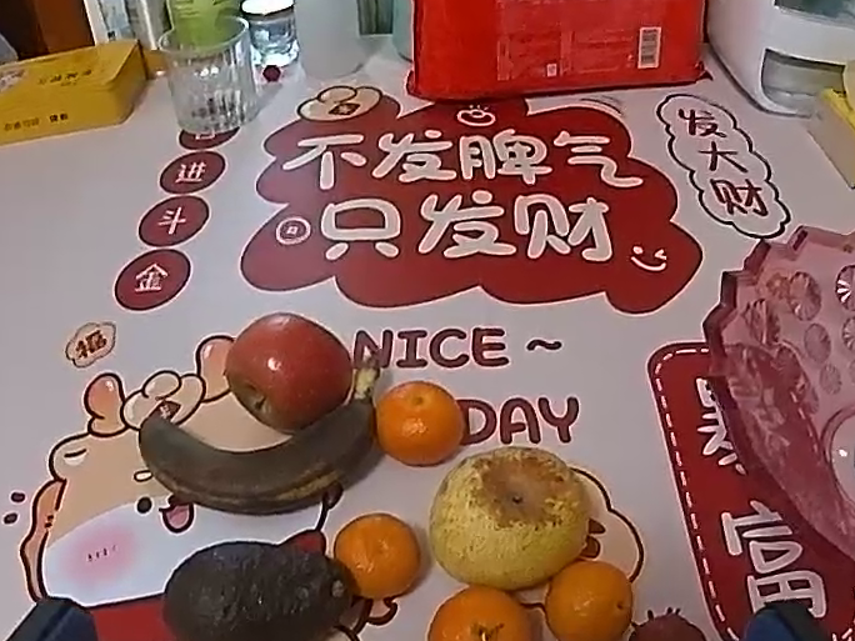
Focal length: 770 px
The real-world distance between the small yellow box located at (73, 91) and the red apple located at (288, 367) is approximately 45.8 centimetres.
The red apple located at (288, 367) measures 6.1 centimetres across.
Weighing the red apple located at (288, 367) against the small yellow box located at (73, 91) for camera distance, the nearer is the red apple.
